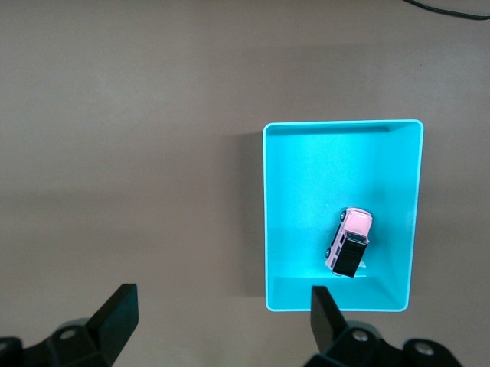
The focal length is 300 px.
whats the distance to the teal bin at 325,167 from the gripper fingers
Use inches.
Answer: 17.3 inches
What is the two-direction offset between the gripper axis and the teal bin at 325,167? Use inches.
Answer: 6.5 inches to the right, then 1.8 inches up
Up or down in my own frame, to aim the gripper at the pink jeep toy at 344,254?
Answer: down
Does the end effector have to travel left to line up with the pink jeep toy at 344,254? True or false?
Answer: false
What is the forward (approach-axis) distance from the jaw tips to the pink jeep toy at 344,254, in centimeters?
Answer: 36.7 centimeters
